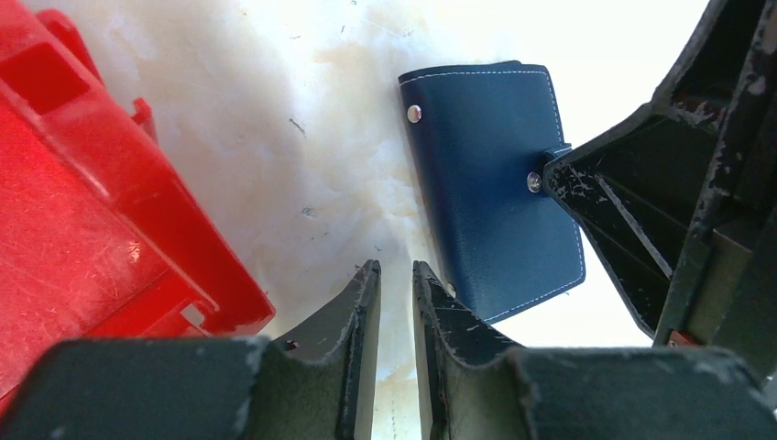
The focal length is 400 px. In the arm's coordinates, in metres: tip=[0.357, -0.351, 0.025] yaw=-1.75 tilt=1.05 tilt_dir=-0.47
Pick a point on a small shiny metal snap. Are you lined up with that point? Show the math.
Small shiny metal snap: pixel (413, 110)
Spot straight below the gripper: (384, 271)
Gap right in the picture ~ 0.005 m
Gap up in the picture ~ 0.062 m
Picture right, in the arm's axes = (cos(yaw), sin(yaw)) = (cos(-1.75), sin(-1.75)) = (-0.178, -0.984)
Picture up, in the arm's axes = (-sin(yaw), cos(yaw)) = (0.984, -0.178)
Move = gap right * picture right + gap up * picture up = 0.005 * (-0.178, -0.984) + 0.062 * (0.984, -0.178) = (0.060, -0.016) m
Goal = tip + move = (0.357, -0.351) + (0.060, -0.016) = (0.417, -0.367) m
Distance to move = sqrt(0.060**2 + (-0.016)**2) = 0.062 m
Lined up (within 0.02 m)? 0.062 >= 0.02, so no
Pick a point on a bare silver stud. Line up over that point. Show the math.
Bare silver stud: pixel (532, 179)
Spot straight below the gripper: (384, 271)
Gap right in the picture ~ 0.062 m
Gap up in the picture ~ 0.040 m
Picture right, in the arm's axes = (cos(yaw), sin(yaw)) = (cos(-1.75), sin(-1.75)) = (-0.178, -0.984)
Picture up, in the arm's axes = (-sin(yaw), cos(yaw)) = (0.984, -0.178)
Move = gap right * picture right + gap up * picture up = 0.062 * (-0.178, -0.984) + 0.040 * (0.984, -0.178) = (0.028, -0.068) m
Goal = tip + move = (0.357, -0.351) + (0.028, -0.068) = (0.385, -0.419) m
Distance to move = sqrt(0.028**2 + (-0.068)**2) = 0.074 m
Lined up before moving (within 0.02 m)? 0.074 >= 0.02, so no
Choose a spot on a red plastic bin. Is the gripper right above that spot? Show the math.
Red plastic bin: pixel (120, 265)
Spot straight below the gripper: (384, 271)
Gap right in the picture ~ -0.088 m
Gap up in the picture ~ 0.001 m
Picture right, in the arm's axes = (cos(yaw), sin(yaw)) = (cos(-1.75), sin(-1.75)) = (-0.178, -0.984)
Picture up, in the arm's axes = (-sin(yaw), cos(yaw)) = (0.984, -0.178)
Move = gap right * picture right + gap up * picture up = -0.088 * (-0.178, -0.984) + 0.001 * (0.984, -0.178) = (0.017, 0.086) m
Goal = tip + move = (0.357, -0.351) + (0.017, 0.086) = (0.374, -0.265) m
Distance to move = sqrt(0.017**2 + 0.086**2) = 0.088 m
Lined up (within 0.02 m)? 0.088 >= 0.02, so no
